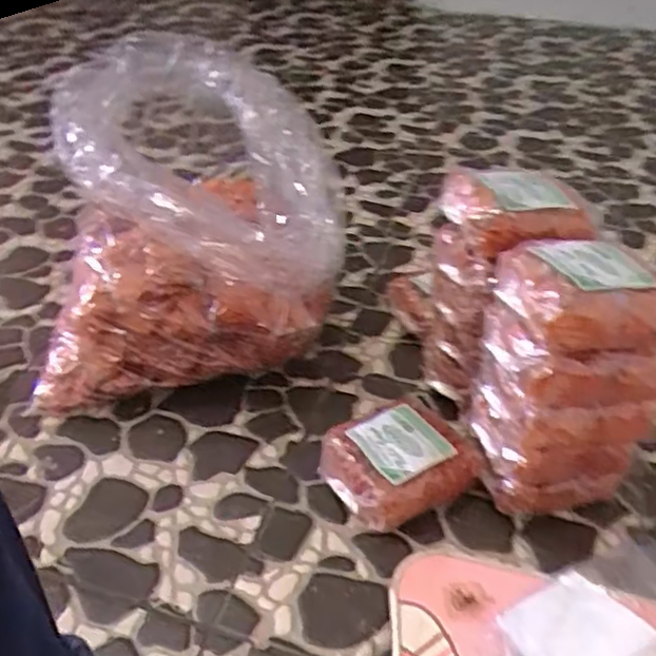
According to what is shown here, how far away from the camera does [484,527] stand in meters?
0.762

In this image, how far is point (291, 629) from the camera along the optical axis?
666 mm

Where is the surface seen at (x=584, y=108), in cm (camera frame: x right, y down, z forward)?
(52.0, -44.5, 142.1)

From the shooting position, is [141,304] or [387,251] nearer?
[141,304]

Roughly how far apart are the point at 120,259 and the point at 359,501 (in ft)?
1.264

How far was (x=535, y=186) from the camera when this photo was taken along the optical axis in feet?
2.575

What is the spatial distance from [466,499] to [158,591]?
1.131 feet

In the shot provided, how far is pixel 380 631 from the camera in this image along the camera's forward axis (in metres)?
0.659

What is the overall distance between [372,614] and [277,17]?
1336mm

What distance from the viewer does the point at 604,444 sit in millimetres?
725

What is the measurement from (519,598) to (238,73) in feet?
2.242

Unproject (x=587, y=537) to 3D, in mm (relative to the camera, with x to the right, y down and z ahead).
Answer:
(281, 226, 757)

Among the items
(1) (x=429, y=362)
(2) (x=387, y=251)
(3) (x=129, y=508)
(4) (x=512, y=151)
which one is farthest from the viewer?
(4) (x=512, y=151)

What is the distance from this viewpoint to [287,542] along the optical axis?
0.738 m

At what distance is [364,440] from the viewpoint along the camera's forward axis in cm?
76.4

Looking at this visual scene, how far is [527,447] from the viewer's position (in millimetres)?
701

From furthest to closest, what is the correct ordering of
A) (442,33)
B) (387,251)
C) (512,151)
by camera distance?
(442,33), (512,151), (387,251)

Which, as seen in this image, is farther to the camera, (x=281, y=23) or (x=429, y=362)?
(x=281, y=23)

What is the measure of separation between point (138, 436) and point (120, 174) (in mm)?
301

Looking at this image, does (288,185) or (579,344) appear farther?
(288,185)

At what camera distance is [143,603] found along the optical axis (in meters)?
0.674

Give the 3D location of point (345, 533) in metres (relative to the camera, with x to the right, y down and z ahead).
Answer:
(0.019, 0.219, 0.750)

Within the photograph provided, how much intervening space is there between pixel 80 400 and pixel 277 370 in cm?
24.0
